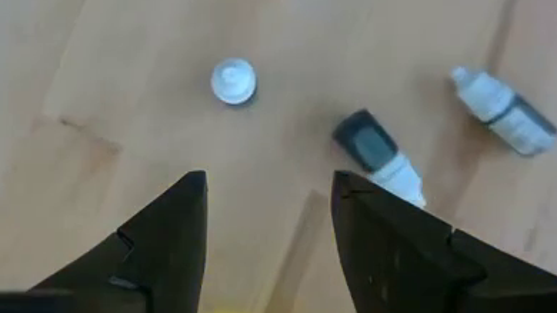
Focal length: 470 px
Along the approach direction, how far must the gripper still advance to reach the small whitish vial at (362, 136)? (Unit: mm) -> 84 mm.
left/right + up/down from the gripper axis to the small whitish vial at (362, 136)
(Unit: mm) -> 43 mm right and 20 mm down.
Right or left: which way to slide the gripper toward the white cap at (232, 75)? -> Left.
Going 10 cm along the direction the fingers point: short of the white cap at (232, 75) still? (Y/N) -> N.
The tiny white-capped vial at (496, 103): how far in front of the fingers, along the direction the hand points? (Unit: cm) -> 8.9 cm.
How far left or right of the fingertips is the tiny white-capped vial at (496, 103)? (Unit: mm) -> 100 mm right.
